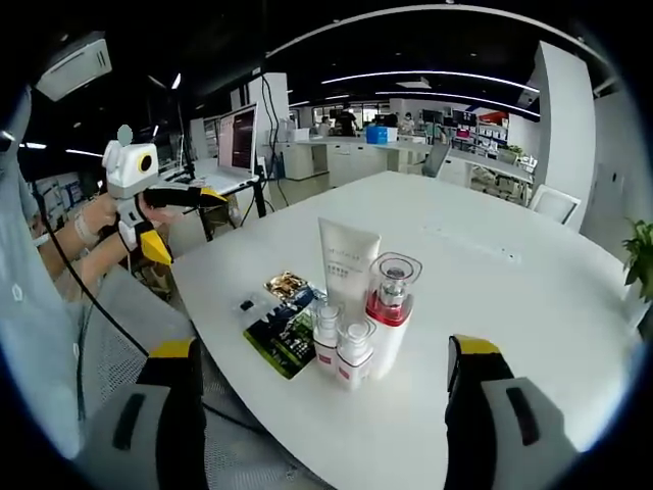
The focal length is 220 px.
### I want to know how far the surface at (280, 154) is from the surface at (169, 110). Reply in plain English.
The distance of the surface at (280, 154) from the surface at (169, 110) is about 277.8 cm.

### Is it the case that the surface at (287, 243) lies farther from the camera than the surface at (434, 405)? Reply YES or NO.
YES

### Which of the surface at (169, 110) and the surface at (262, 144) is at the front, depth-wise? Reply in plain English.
Depth-wise, of the surface at (169, 110) and the surface at (262, 144), the nearer is the surface at (169, 110).

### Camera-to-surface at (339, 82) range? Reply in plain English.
The scene depth at the surface at (339, 82) is 449.7 cm.

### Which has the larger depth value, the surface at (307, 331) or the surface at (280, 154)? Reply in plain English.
Between the surface at (307, 331) and the surface at (280, 154), the greater distance from the camera belongs to the surface at (280, 154).

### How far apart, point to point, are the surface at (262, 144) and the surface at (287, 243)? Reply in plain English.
From the surface at (262, 144) to the surface at (287, 243) it is 374.9 cm.

